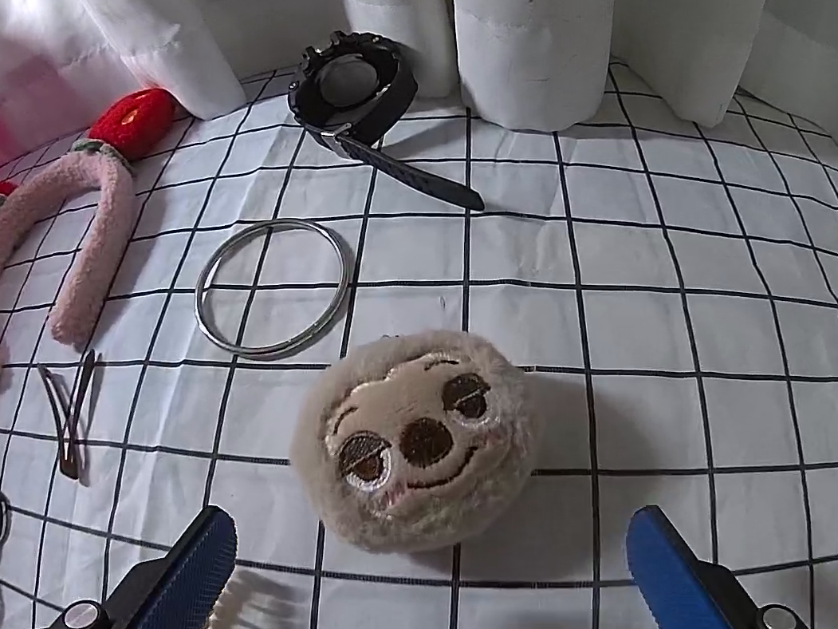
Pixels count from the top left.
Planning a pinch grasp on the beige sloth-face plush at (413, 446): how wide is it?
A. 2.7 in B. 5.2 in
A. 2.7 in
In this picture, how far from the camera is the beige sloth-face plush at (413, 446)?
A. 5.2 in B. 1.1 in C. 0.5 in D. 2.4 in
A. 5.2 in
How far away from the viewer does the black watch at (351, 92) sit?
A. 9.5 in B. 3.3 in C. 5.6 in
A. 9.5 in
